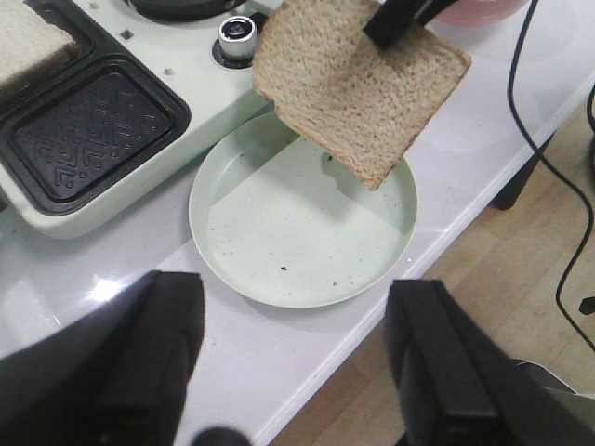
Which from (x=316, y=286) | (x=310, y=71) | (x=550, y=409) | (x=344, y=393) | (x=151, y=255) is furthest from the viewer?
(x=344, y=393)

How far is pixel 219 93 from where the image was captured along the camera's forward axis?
1.236 feet

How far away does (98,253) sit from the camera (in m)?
0.378

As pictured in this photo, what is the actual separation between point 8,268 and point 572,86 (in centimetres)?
52.2

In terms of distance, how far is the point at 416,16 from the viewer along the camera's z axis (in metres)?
0.277

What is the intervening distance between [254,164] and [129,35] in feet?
0.539

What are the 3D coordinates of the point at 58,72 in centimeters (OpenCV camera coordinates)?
(-20.9, -11.3, 40.0)

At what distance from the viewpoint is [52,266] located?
0.375 meters

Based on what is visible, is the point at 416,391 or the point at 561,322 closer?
the point at 416,391

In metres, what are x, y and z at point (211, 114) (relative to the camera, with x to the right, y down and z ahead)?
(-0.070, -0.071, 0.367)

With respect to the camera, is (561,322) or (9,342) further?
(561,322)

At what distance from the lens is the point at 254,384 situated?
0.322 m

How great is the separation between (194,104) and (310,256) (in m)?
0.155

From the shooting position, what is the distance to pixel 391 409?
3.275 feet

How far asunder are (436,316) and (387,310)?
0.017 meters

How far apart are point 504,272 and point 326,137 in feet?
3.110

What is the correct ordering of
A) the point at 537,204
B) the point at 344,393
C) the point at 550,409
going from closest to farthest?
the point at 550,409 < the point at 344,393 < the point at 537,204

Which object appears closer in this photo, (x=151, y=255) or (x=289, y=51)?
(x=289, y=51)

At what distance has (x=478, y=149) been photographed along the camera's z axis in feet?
1.323

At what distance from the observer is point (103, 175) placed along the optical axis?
0.345m

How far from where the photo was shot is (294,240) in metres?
0.367

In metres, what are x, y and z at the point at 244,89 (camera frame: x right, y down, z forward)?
(-0.044, -0.093, 0.377)

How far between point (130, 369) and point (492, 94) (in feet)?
1.417
